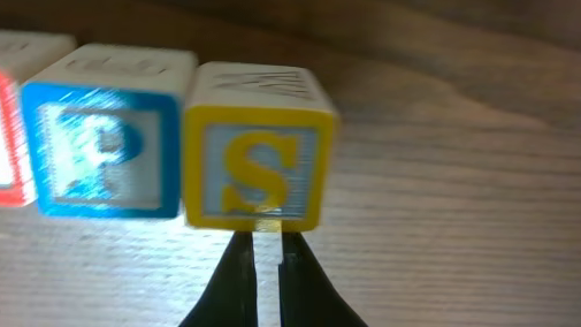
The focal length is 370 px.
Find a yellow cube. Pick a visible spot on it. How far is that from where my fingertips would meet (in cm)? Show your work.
Where the fingertips would meet: at (254, 255), depth ≈ 9.5 cm
Yellow cube: at (260, 115), depth ≈ 7.1 cm
Forward = object depth - fingertip depth = 7.1 - 9.5 = -2.4 cm
Right of the fingertips ≈ 0.1 cm
Down from the fingertips ≈ -3.5 cm
Total distance = √(forward² + right² + down²) = √((-2.4)² + 0.1² + (-3.5)²) = 4.2 cm
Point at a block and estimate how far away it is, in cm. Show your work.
Position in the image: (101, 101)
Edge pixels: (26, 128), (179, 133)
Span in the image = √((179 - 26)² + (133 - 128)²) = 153 px
True span ≈ 2.9 cm
Distance = focal length · true span / span in the image = 370 · 2.9 / 153 = 7.0 cm
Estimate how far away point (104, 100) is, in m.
0.069
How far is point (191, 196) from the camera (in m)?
0.078
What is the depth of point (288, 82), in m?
0.086
